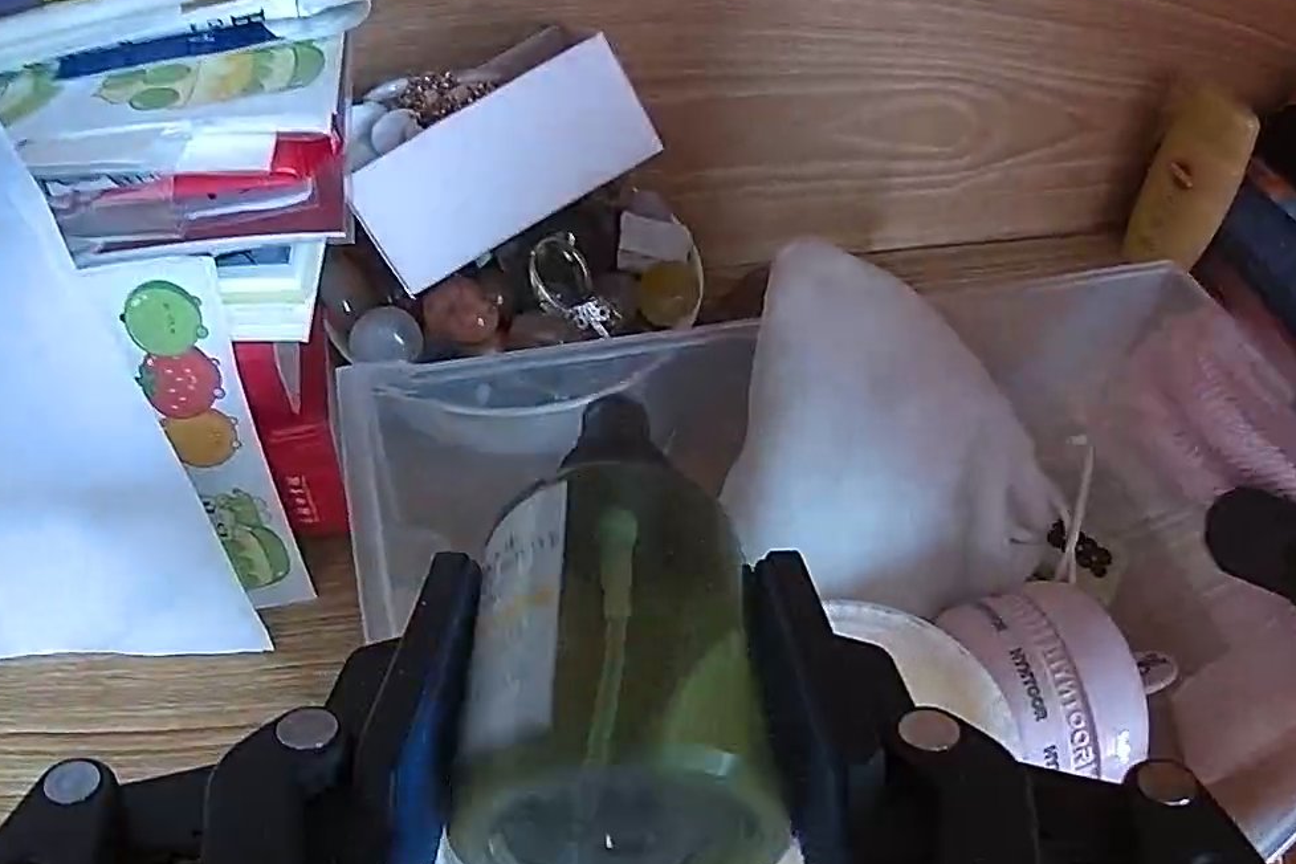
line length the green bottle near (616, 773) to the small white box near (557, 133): 14.5 cm
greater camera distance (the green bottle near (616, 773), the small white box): the small white box
